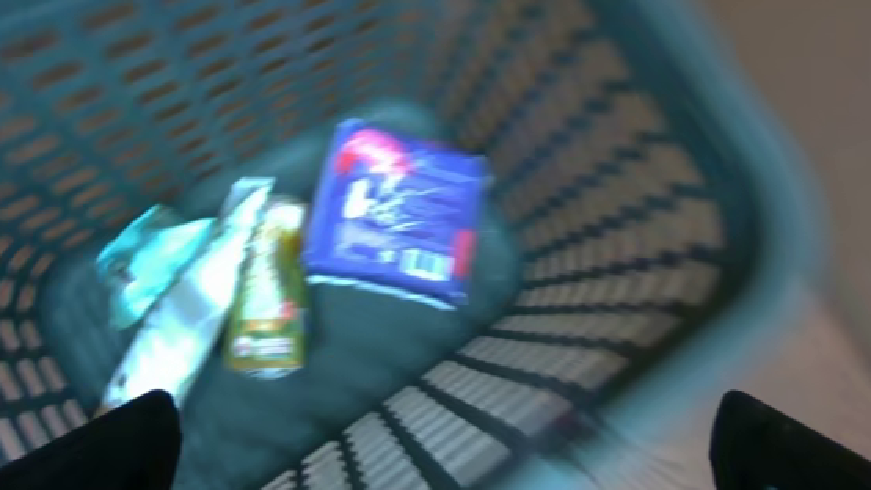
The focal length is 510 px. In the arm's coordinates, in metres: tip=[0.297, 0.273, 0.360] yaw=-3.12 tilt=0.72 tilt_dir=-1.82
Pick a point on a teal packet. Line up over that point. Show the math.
Teal packet: at (149, 253)
Spot straight below the gripper: (340, 373)
Offset right in the picture ≈ -0.127 m
Offset up in the picture ≈ 0.075 m
Picture right, in the arm's axes = (cos(yaw), sin(yaw)) = (cos(-3.12), sin(-3.12)) = (-1.000, -0.022)
Picture up, in the arm's axes = (-sin(yaw), cos(yaw)) = (0.022, -1.000)
Move = offset right × picture right + offset up × picture up = -0.127 × (-1.000, -0.022) + 0.075 × (0.022, -1.000) = (0.129, -0.072) m
Goal = tip + move = (0.297, 0.273) + (0.129, -0.072) = (0.426, 0.201) m
Length of the move = √(0.129² + (-0.072)²) = 0.148 m
Lined up already (within 0.02 m)? 0.148 ≥ 0.02, so no
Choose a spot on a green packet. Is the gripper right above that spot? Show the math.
Green packet: at (266, 335)
Spot straight below the gripper: (340, 373)
Offset right in the picture ≈ -0.056 m
Offset up in the picture ≈ 0.028 m
Picture right, in the arm's axes = (cos(yaw), sin(yaw)) = (cos(-3.12), sin(-3.12)) = (-1.000, -0.022)
Picture up, in the arm's axes = (-sin(yaw), cos(yaw)) = (0.022, -1.000)
Move = offset right × picture right + offset up × picture up = -0.056 × (-1.000, -0.022) + 0.028 × (0.022, -1.000) = (0.057, -0.027) m
Goal = tip + move = (0.297, 0.273) + (0.057, -0.027) = (0.354, 0.246) m
Length of the move = √(0.057² + (-0.027)²) = 0.063 m
Lined up (within 0.02 m)? 0.063 ≥ 0.02, so no
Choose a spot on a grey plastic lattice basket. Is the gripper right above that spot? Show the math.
Grey plastic lattice basket: at (146, 76)
Spot straight below the gripper: (340, 373)
Offset right in the picture ≈ -0.122 m
Offset up in the picture ≈ 0.164 m
Picture right, in the arm's axes = (cos(yaw), sin(yaw)) = (cos(-3.12), sin(-3.12)) = (-1.000, -0.022)
Picture up, in the arm's axes = (-sin(yaw), cos(yaw)) = (0.022, -1.000)
Move = offset right × picture right + offset up × picture up = -0.122 × (-1.000, -0.022) + 0.164 × (0.022, -1.000) = (0.126, -0.161) m
Goal = tip + move = (0.297, 0.273) + (0.126, -0.161) = (0.423, 0.112) m
Length of the move = √(0.126² + (-0.161)²) = 0.204 m
Lined up (within 0.02 m)? 0.204 ≥ 0.02, so no
